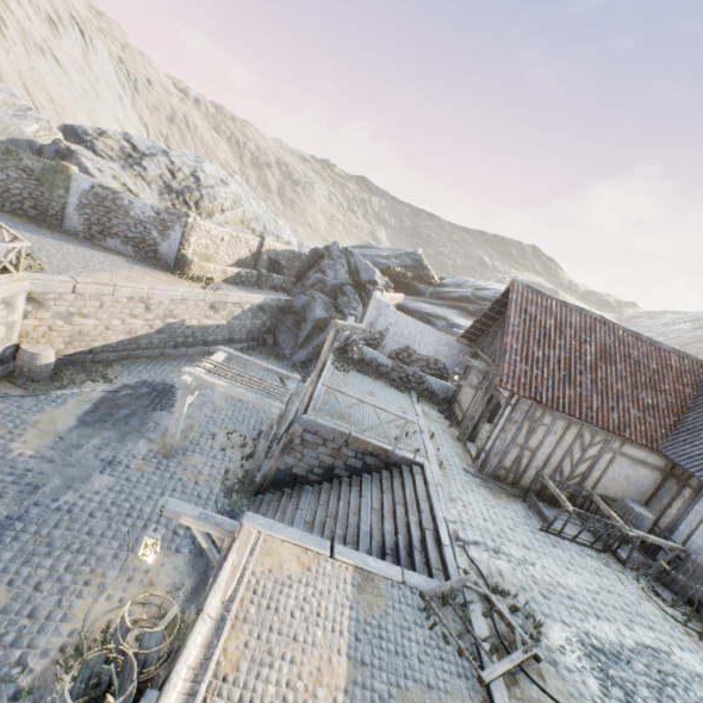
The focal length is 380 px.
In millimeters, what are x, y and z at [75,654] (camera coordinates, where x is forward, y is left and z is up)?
(6661, 4803, -5292)

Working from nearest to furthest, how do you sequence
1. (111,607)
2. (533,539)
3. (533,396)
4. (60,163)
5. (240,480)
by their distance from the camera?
1. (111,607)
2. (533,539)
3. (533,396)
4. (240,480)
5. (60,163)

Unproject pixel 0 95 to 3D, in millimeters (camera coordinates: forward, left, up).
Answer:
(22247, 19961, 14542)

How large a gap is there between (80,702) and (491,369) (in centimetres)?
1273

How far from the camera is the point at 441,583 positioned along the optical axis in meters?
6.83

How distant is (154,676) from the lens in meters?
6.89

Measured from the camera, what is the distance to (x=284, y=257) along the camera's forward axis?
28.6 metres

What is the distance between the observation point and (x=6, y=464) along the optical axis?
32.4 ft

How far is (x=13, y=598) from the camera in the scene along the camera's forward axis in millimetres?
7230

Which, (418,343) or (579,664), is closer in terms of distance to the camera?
(579,664)

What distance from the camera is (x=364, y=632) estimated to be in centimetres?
563

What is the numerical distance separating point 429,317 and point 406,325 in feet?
27.7

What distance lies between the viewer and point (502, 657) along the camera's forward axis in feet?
20.0

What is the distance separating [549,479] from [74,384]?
54.6 feet

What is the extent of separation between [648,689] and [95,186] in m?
26.5

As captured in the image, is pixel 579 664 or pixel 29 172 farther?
pixel 29 172

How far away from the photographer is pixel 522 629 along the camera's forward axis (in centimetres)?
654

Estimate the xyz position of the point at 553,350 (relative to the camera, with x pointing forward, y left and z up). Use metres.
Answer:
(12.18, -6.52, 0.01)

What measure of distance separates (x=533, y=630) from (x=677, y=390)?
1033 centimetres

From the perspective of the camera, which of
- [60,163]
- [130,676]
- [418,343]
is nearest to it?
[130,676]

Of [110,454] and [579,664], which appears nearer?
[579,664]

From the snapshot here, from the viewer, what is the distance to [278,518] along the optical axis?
34.8 feet

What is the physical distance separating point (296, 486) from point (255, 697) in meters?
7.54
